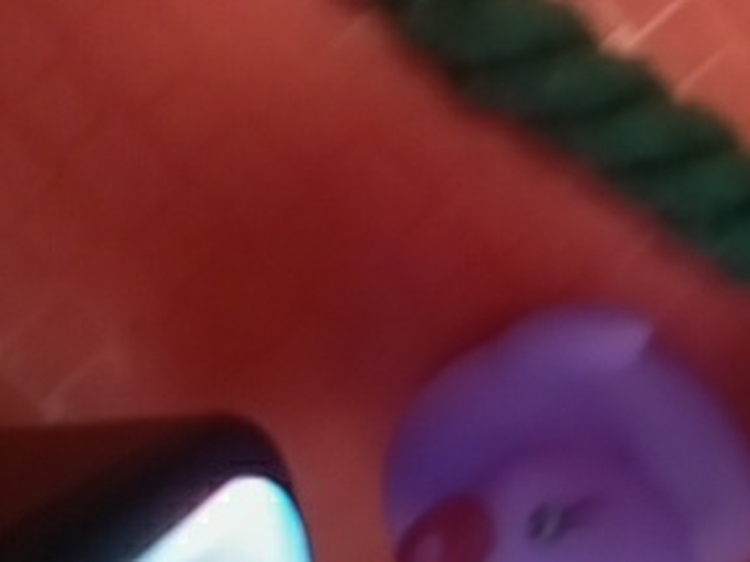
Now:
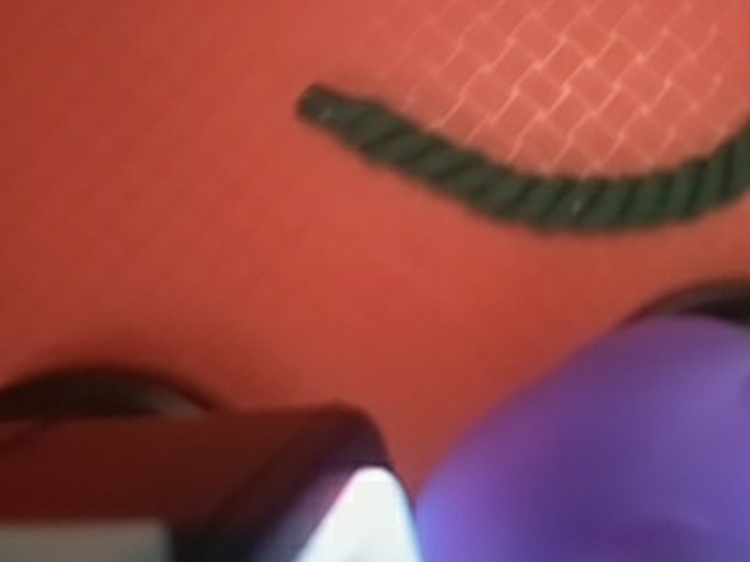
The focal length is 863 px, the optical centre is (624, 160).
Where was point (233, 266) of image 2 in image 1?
[111, 282]
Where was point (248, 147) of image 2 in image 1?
[185, 18]
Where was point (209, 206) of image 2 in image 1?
[74, 140]
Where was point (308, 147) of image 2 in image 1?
[324, 42]
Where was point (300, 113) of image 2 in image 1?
out of view
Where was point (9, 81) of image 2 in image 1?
out of view
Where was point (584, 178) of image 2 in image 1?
out of view
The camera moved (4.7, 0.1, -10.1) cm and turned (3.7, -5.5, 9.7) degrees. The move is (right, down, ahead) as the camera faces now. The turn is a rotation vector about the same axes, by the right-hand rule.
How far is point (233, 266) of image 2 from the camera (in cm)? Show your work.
Same point in image 1: (111, 282)
Lens distortion: too large to triangulate
Depth ~ 18.4 cm
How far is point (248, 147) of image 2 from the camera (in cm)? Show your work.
Same point in image 1: (185, 18)
Lens distortion: too large to triangulate
Depth ~ 18.4 cm
